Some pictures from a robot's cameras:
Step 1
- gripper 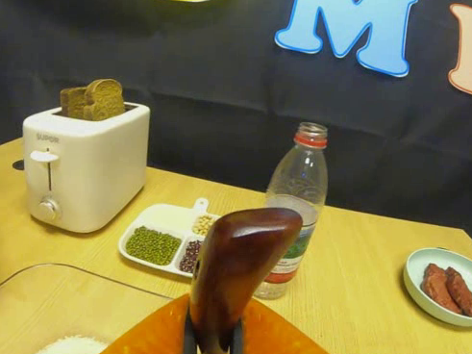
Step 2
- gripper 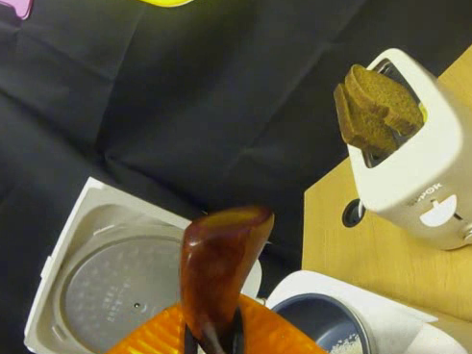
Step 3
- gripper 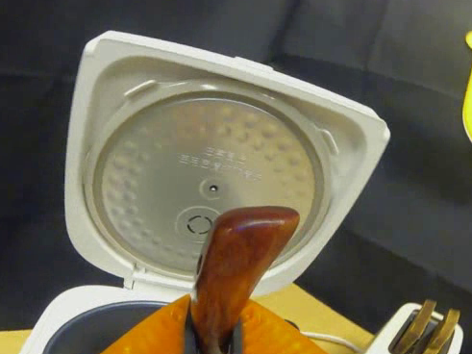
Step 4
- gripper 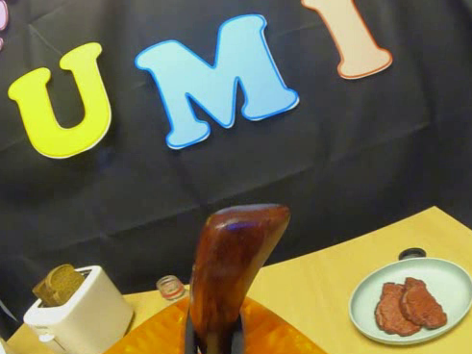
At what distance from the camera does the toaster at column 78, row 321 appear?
Roughly 436 millimetres.
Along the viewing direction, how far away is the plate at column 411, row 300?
Depth: 373 millimetres.
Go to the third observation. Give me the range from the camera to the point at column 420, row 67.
The camera is 594 millimetres from the point at column 420, row 67.
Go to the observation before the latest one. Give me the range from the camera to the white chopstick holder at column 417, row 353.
Estimated at 262 millimetres.
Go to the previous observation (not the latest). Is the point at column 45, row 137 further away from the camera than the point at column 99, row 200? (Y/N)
Y
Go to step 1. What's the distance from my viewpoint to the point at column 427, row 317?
It's 313 millimetres away.
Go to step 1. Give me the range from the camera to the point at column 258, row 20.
Estimated at 629 millimetres.
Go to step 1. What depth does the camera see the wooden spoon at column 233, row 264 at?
88 millimetres or so.
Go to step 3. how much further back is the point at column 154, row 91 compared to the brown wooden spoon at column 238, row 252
That's about 97 millimetres.
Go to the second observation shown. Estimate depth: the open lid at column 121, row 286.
The camera is 272 millimetres from the open lid at column 121, row 286.
